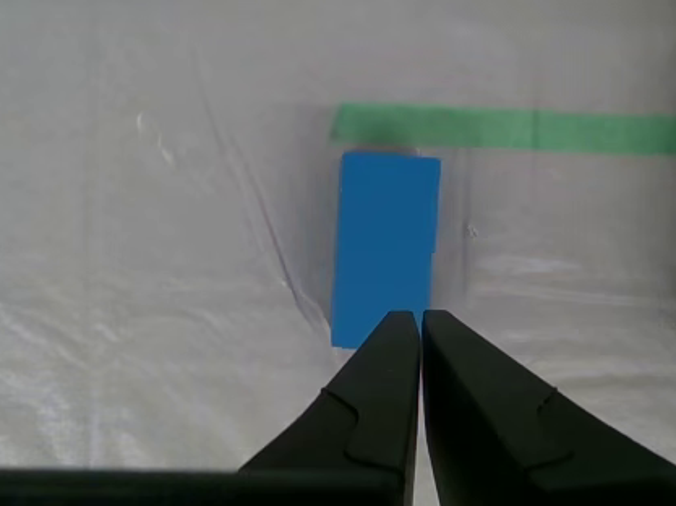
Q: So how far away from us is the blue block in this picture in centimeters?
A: 25.9
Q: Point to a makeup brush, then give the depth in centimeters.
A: not found
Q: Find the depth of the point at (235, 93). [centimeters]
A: 28.6
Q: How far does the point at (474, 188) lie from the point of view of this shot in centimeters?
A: 29.5
